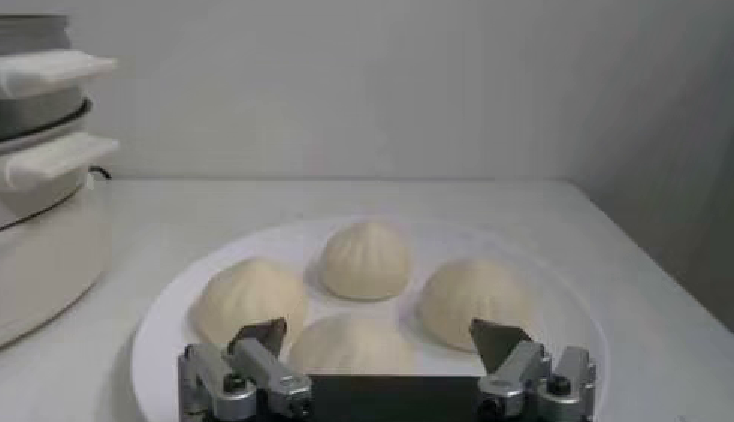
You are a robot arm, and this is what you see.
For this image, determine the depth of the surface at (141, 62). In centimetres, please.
Around 61.8 centimetres.
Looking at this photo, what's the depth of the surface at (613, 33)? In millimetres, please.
Its depth is about 604 millimetres.
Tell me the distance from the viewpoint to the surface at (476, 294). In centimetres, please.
About 32.8 centimetres from the camera.
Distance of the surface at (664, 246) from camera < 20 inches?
no
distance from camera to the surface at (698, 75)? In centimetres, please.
I'd say 62.5 centimetres.
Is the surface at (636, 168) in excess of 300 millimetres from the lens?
yes
